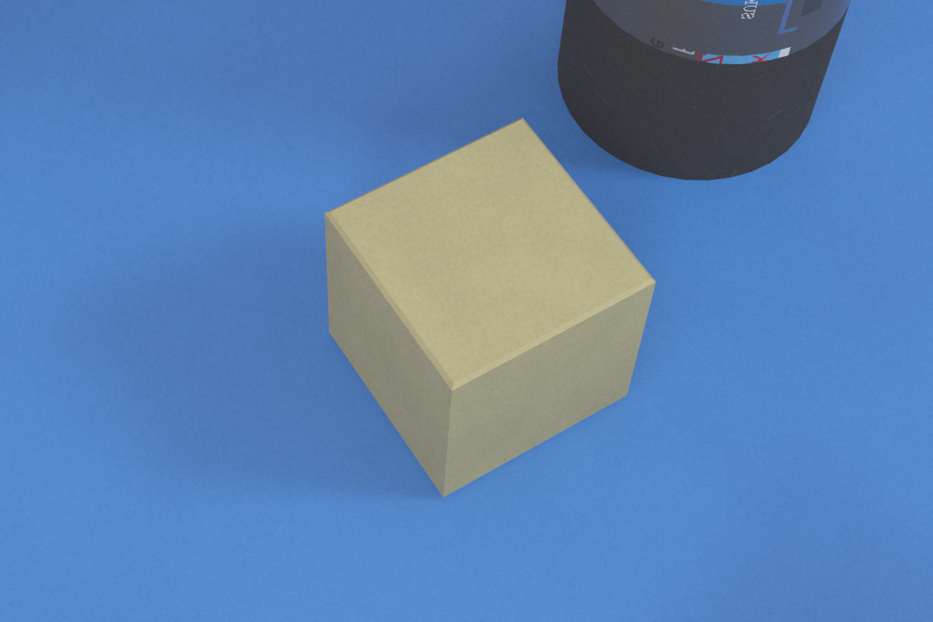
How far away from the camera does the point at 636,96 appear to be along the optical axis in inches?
14.54

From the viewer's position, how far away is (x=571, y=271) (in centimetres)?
31.9

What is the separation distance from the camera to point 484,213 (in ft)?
1.067

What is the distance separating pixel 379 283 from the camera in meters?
0.316

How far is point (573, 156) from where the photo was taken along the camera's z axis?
38.9cm

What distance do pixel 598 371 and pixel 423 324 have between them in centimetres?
4.3

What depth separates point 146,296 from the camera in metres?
0.364

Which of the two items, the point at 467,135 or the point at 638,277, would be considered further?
the point at 467,135

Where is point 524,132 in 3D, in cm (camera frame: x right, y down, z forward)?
(1.1, -3.4, 33.6)

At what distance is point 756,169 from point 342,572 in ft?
0.435

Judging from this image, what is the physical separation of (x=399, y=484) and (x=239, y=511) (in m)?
0.032

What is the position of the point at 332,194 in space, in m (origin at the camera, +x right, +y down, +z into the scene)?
(-0.029, -0.026, 0.380)

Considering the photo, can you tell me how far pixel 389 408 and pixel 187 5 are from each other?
0.120 metres

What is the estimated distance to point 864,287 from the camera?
0.374m

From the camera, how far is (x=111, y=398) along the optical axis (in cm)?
35.1

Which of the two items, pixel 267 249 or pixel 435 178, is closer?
pixel 435 178

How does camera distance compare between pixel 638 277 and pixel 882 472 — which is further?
pixel 882 472
